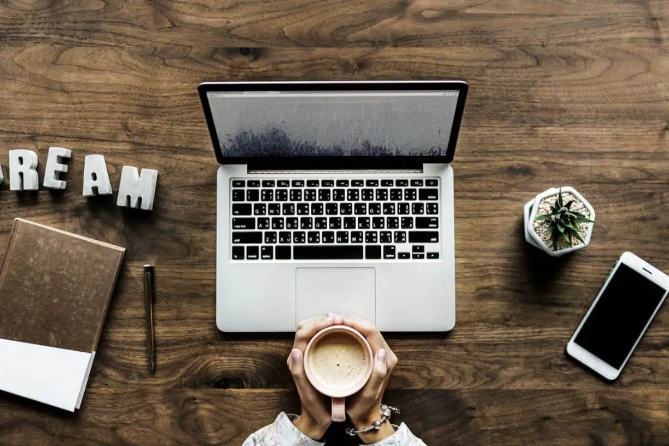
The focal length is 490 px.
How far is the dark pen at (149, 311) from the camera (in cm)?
89.7
